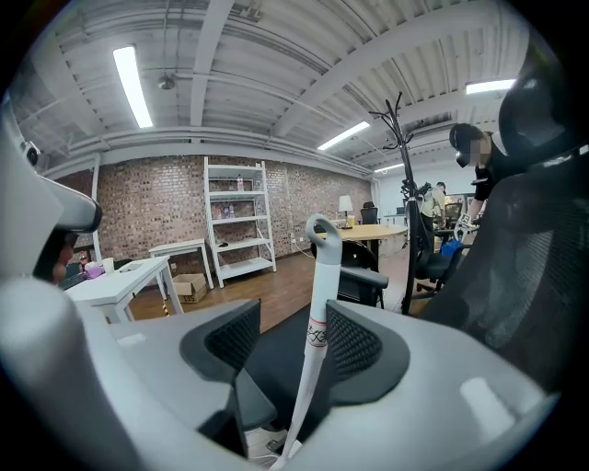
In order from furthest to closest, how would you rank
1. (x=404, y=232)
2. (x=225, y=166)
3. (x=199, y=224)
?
(x=199, y=224), (x=225, y=166), (x=404, y=232)

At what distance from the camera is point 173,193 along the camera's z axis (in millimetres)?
1913

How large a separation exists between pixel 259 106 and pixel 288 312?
3080mm

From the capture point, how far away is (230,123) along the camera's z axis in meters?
2.170

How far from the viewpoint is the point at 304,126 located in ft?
8.537

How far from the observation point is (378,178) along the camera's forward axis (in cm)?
460.5

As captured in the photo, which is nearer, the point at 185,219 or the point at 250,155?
the point at 185,219

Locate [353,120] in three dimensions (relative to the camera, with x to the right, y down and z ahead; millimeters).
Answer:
(1348, -2456, 2417)

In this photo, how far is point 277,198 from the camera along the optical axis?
3048 millimetres

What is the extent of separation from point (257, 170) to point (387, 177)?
4673 millimetres

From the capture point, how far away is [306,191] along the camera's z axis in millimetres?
3484

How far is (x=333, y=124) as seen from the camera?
8.345 feet

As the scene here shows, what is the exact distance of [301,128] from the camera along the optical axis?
2664 mm

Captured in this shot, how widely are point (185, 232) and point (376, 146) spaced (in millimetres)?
5224

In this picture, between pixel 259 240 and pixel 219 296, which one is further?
pixel 259 240

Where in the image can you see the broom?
(319, 303)

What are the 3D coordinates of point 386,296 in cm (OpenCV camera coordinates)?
(104.3, 71.0, 127.9)

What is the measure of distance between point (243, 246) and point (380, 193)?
202.46 inches
